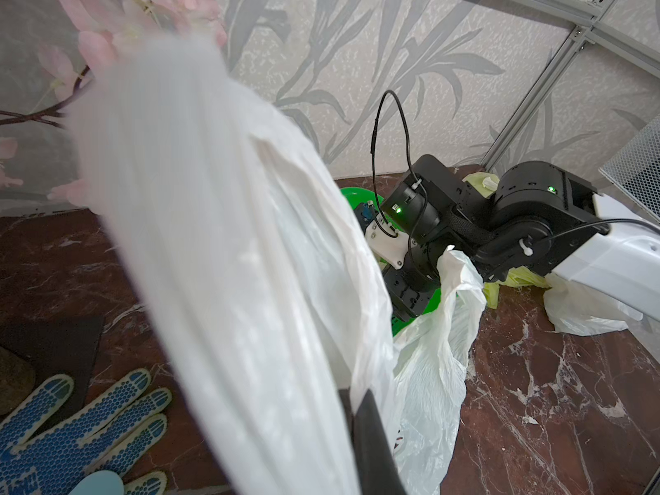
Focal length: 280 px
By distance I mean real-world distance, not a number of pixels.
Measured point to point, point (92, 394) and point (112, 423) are 4.5 centimetres apart.
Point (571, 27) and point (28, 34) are 98.9 centimetres apart.
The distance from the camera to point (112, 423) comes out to 33.0 centimetres.
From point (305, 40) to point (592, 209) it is 44.9 centimetres.
